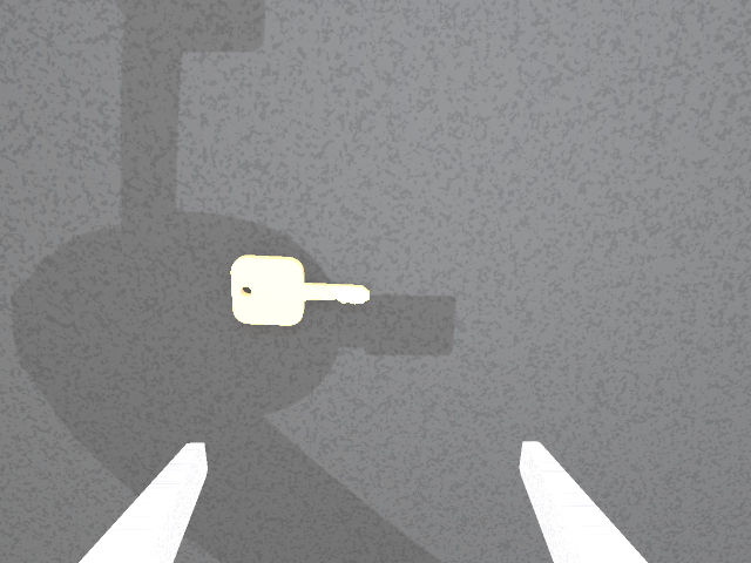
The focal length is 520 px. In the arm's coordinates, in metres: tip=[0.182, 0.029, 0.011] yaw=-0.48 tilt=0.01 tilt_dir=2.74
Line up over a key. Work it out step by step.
Key: pixel (281, 290)
Where the gripper would land: (366, 332)
Offset right in the image: about -0.031 m
Offset up in the image: about 0.019 m
Image right, in the arm's axes = (cos(yaw), sin(yaw)) = (cos(-0.48), sin(-0.48)) = (0.887, -0.462)
Image up, in the arm's axes = (-sin(yaw), cos(yaw)) = (0.462, 0.887)
Move = offset right * image right + offset up * image up = -0.031 * (0.887, -0.462) + 0.019 * (0.462, 0.887) = (-0.019, 0.031) m
New position = tip + move = (0.182, 0.029) + (-0.019, 0.031) = (0.163, 0.060) m
Distance to move = sqrt((-0.019)^2 + 0.031^2) = 0.036 m
Already lined up (within 0.02 m)? 0.036 >= 0.02, so no
